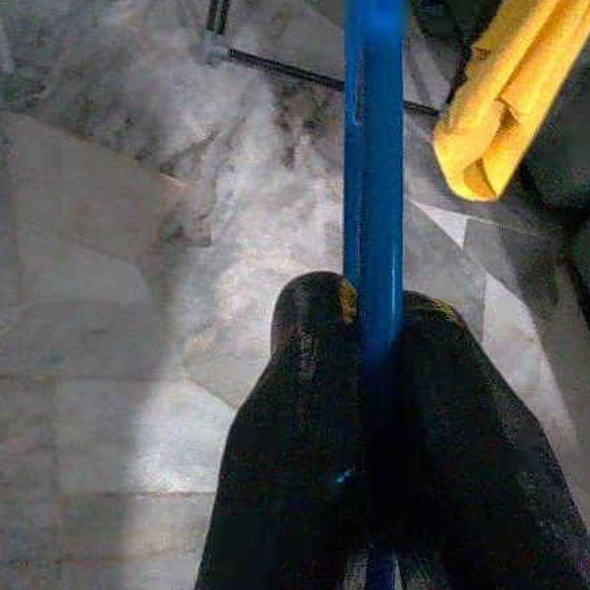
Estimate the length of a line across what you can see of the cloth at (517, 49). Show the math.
Real size ≈ 12.3 cm
Opposite edges: (485, 29), (563, 79)
Size in pixels = √((563 - 485)² + (79 - 29)²) = 93 px
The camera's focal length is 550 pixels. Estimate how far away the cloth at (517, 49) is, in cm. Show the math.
Distance = focal length × real size / size in pixels = 550 × 12.3 / 93 = 72.7 cm
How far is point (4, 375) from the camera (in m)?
0.66
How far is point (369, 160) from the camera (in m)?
0.08
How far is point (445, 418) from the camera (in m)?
0.06
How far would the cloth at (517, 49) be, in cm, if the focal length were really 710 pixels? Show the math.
Distance = focal length × real size / size in pixels = 710 × 12.3 / 93 = 93.9 cm
